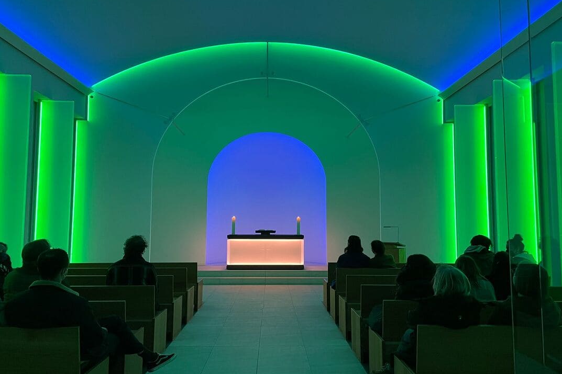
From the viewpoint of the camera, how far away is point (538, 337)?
4.91 ft

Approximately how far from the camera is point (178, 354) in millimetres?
4036

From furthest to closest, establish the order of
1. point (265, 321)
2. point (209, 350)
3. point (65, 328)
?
1. point (265, 321)
2. point (209, 350)
3. point (65, 328)

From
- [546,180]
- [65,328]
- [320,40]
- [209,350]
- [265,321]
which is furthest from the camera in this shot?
[320,40]

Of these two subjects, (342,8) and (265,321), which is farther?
(342,8)

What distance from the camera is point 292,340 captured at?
452 centimetres

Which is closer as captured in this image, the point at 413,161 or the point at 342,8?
the point at 342,8

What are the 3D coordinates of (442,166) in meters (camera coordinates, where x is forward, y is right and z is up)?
(9.89, 3.45, 0.44)

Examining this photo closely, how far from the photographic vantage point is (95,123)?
9589 mm

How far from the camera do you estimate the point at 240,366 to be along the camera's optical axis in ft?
12.1

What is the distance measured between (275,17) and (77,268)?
205 inches

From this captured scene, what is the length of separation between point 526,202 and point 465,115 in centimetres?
756

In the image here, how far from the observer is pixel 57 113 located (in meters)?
8.07

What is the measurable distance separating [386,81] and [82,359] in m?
9.07

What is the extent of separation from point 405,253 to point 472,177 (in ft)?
7.29

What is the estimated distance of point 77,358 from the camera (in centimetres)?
236

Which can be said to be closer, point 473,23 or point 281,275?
point 473,23

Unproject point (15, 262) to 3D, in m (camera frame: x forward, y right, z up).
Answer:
(6.60, -3.79, -1.08)

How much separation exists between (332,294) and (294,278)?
135 inches

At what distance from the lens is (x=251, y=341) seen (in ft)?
14.7

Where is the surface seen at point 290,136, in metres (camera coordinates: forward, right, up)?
(11.25, 0.24, 1.22)

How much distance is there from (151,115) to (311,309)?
235 inches

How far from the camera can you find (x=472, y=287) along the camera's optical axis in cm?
323
